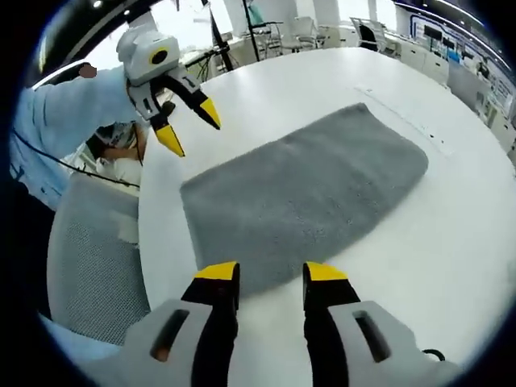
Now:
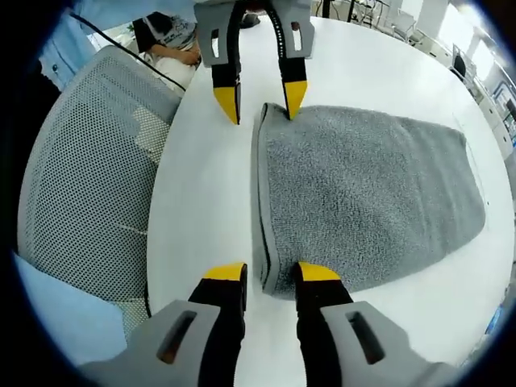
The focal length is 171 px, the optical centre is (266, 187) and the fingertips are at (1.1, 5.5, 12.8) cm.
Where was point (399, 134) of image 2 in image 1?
[284, 152]
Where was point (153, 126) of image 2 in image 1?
[127, 223]
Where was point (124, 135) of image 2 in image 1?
[109, 234]
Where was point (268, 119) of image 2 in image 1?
[186, 192]
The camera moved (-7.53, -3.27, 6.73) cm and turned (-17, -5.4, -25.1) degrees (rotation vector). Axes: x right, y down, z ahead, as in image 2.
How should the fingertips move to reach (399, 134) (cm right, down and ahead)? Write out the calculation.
Same point in image 1: (284, 152)
Lens distortion: too large to triangulate
Depth ≈ 14.2 cm
Right of the camera ≈ 15.1 cm
Down from the camera ≈ -6.0 cm
From the fingertips = (right, down, depth) − fingertips = (15.1, -6.0, 14.2) − (1.1, 5.5, 12.8) = (14.0, -11.5, 1.4) cm
Between the fingers? no
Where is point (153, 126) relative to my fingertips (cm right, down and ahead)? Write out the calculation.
Same point in image 1: (127, 223)
Lens distortion: too large to triangulate
Depth ≈ 18.8 cm
Right of the camera ≈ -15.6 cm
Down from the camera ≈ -8.4 cm
From the fingertips = (right, down, depth) − fingertips = (-15.6, -8.4, 18.8) − (1.1, 5.5, 12.8) = (-16.7, -13.9, 6.0) cm
Between the fingers? no
